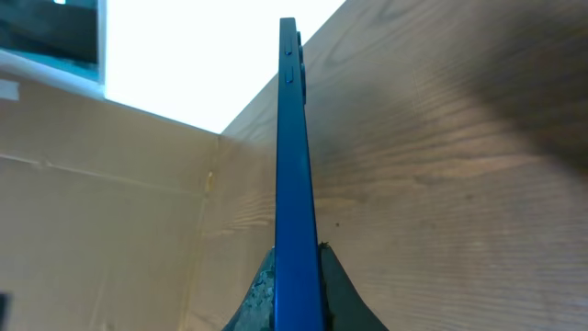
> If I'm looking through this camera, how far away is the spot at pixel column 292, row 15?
~53.5 centimetres
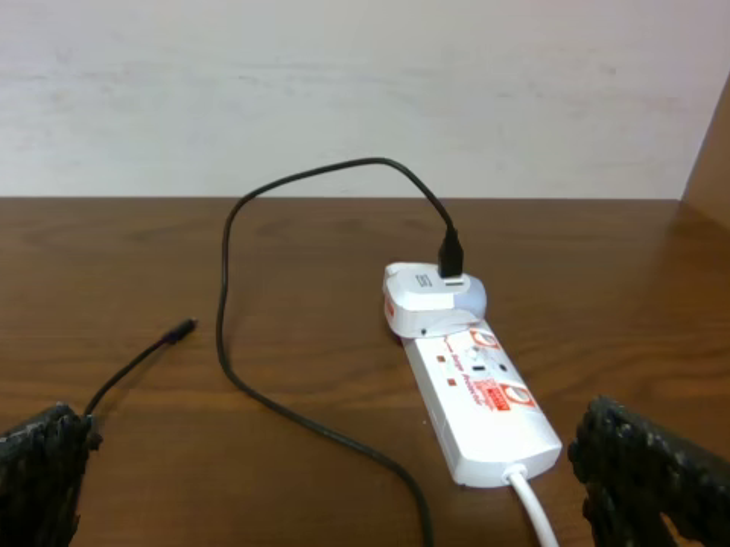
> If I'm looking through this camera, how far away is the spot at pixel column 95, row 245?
~48.2 centimetres
